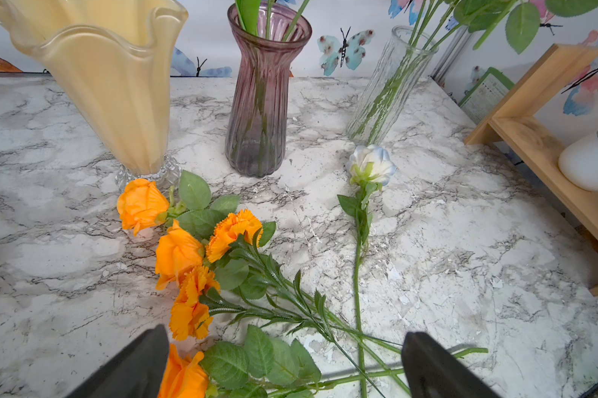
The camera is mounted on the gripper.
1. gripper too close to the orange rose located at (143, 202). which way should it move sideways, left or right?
right
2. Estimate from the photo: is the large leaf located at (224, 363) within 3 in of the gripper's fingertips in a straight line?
no
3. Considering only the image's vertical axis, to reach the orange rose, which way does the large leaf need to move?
up
